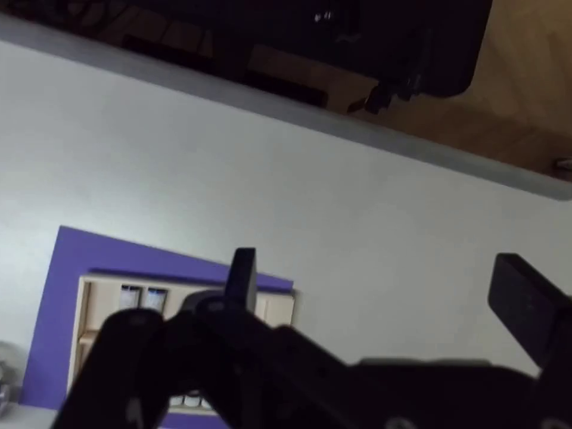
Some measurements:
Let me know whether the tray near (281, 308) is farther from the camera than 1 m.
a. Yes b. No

b.

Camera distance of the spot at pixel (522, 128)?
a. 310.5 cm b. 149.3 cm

b.

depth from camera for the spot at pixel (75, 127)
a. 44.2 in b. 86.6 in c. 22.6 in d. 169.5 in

c.

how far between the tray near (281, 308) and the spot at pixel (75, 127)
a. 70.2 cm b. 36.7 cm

b.

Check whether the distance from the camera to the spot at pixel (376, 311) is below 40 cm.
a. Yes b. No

b.

